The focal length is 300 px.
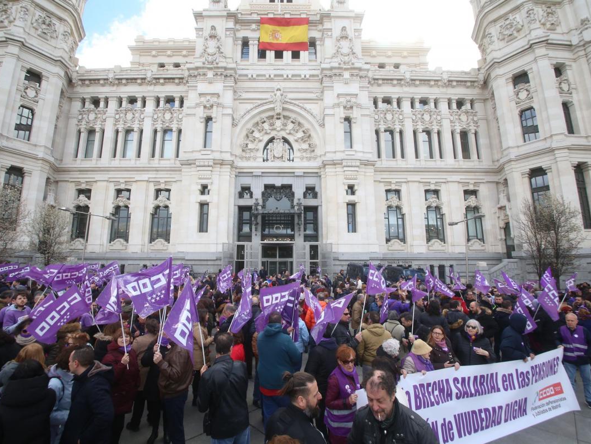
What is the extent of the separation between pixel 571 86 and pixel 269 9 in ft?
104

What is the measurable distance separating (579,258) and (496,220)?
7737 millimetres

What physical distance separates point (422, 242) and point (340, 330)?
27.5 metres

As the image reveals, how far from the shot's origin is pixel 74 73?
105 ft

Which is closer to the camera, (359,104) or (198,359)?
(198,359)

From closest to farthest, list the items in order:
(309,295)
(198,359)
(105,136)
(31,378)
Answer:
(31,378) → (198,359) → (309,295) → (105,136)

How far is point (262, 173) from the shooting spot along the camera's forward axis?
3077cm

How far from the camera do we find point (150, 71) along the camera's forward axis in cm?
3270

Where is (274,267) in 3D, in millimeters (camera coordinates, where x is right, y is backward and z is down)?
(-2103, -29428, 4496)

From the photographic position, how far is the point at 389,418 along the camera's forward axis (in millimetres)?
3124

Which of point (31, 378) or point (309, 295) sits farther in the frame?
point (309, 295)

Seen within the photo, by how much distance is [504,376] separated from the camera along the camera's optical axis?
5665mm

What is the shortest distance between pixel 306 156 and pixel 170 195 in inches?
600

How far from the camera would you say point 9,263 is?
65.5 ft

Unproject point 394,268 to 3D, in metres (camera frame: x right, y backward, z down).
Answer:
(7.26, -22.08, 3.41)

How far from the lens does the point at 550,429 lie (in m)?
6.13

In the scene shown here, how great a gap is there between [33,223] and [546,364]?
33.1 meters

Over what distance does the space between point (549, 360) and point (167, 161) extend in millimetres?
33157

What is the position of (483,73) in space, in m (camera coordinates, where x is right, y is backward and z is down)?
(20.59, -33.24, -16.38)

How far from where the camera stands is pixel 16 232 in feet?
76.9

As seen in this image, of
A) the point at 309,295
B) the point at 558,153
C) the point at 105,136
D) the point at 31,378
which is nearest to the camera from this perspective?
the point at 31,378

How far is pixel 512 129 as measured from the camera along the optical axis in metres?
29.4

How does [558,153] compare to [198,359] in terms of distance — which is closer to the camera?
[198,359]
